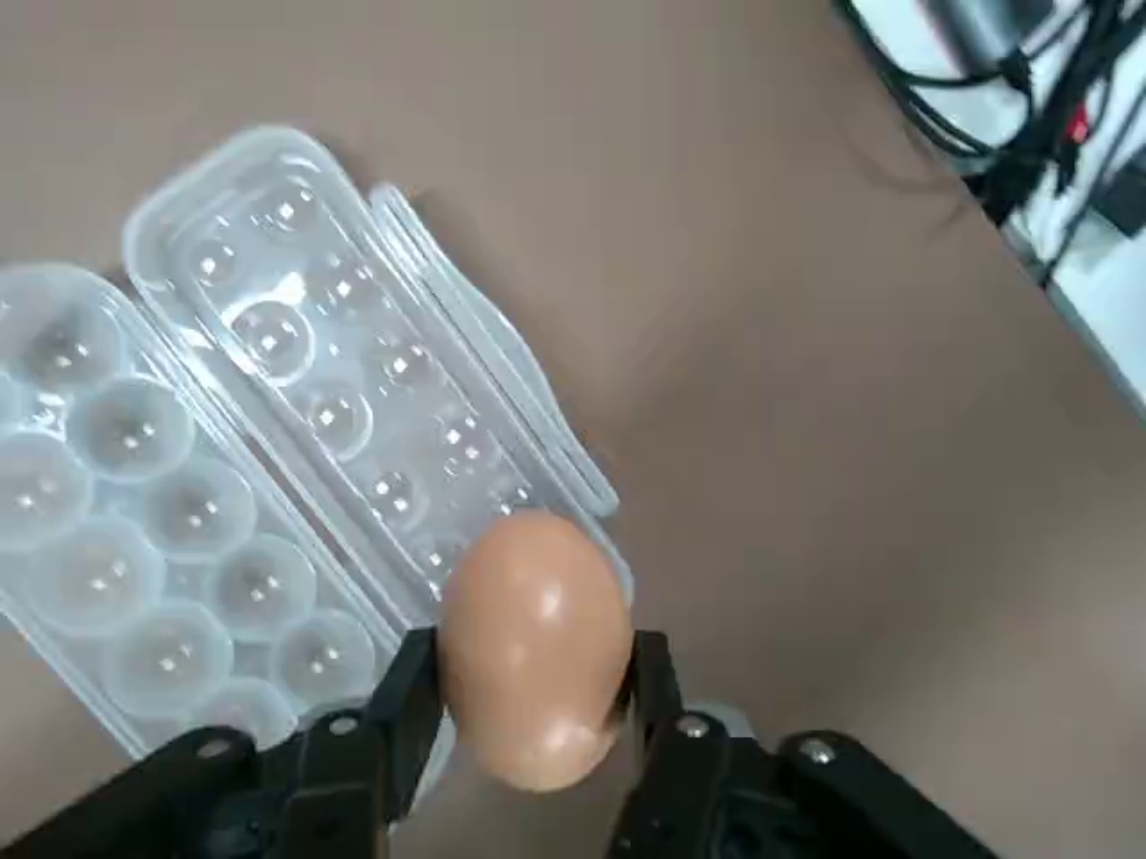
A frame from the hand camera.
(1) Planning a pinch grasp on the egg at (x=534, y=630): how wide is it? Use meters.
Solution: 0.039 meters
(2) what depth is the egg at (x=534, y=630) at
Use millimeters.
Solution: 136 millimeters
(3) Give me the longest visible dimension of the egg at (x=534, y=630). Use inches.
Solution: 2.3 inches
